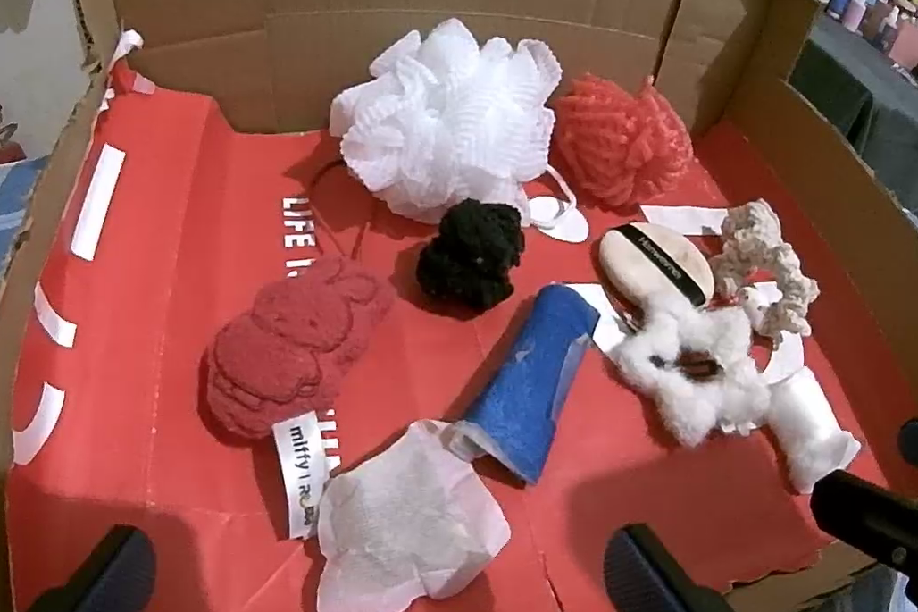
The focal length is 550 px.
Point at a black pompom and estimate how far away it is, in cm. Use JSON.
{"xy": [471, 258], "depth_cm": 18.2}
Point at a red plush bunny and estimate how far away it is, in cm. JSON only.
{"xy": [287, 356], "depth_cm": 15.9}
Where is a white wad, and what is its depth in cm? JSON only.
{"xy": [810, 432], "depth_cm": 16.5}
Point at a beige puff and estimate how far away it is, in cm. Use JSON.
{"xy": [647, 272], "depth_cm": 21.2}
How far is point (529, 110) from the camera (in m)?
0.197
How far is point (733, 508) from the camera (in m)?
0.166
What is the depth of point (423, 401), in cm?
18.5
